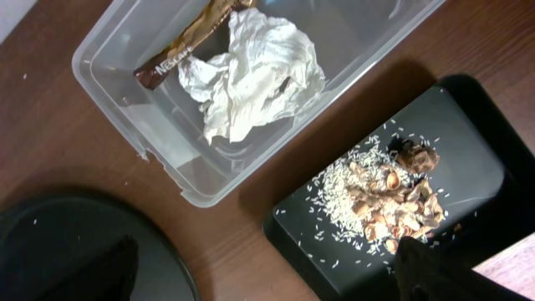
<question>Break down the path from the hand to the brown wrapper into its three gripper-frame parts.</question>
<answer>Left by 12.7 centimetres, up by 2.3 centimetres, forward by 23.4 centimetres</answer>
<question>Robot, is the black tray at <486, 166> under 20 centimetres from your finger tips? Answer yes or no.</question>
<answer>No</answer>
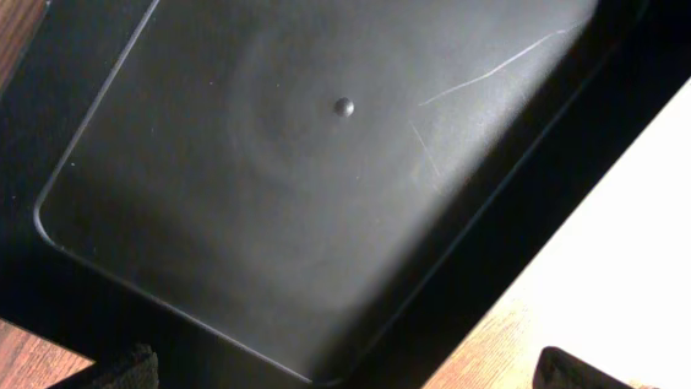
<question>Break down the path from the hand to the black tray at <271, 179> into its three gripper-frame parts.</question>
<answer>Left by 3.3 centimetres, up by 1.3 centimetres, forward by 9.9 centimetres</answer>
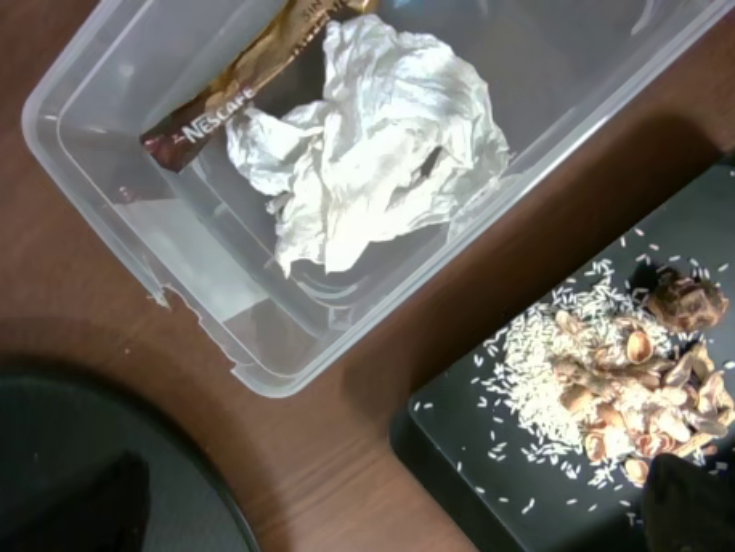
<question>Break down the path from the hand to the brown wrapper at <175, 138> into its three gripper-frame parts.</question>
<answer>Left by 12.7 centimetres, up by 2.5 centimetres, forward by 23.4 centimetres</answer>
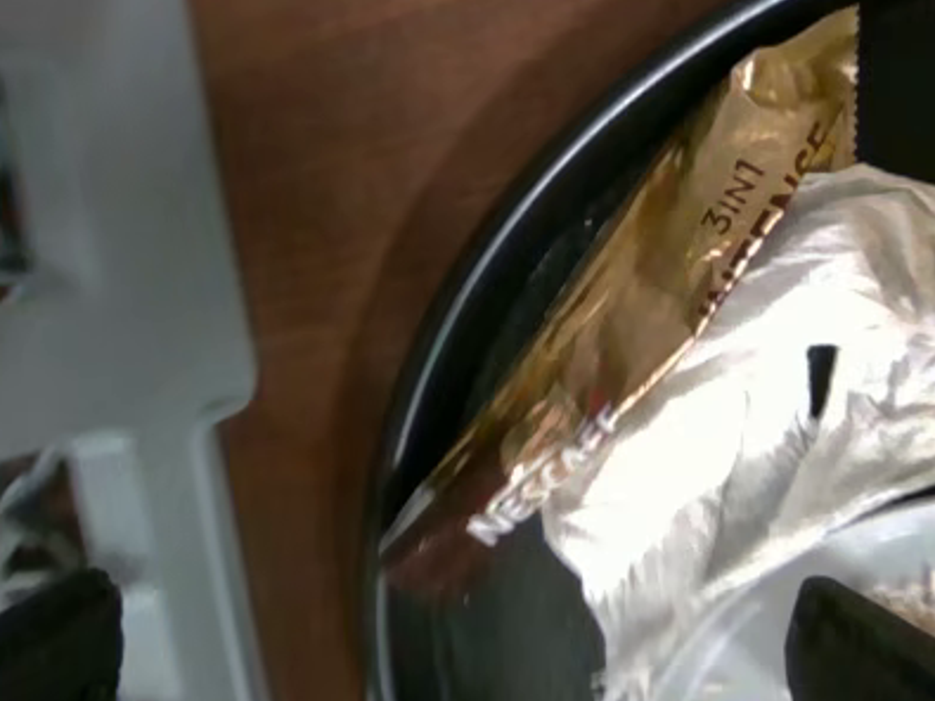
<question>Break down the path from the hand to the shiny brown wrapper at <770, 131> into its three gripper-frame parts.</question>
<answer>Right by 7.1 centimetres, up by 4.1 centimetres, forward by 10.3 centimetres</answer>
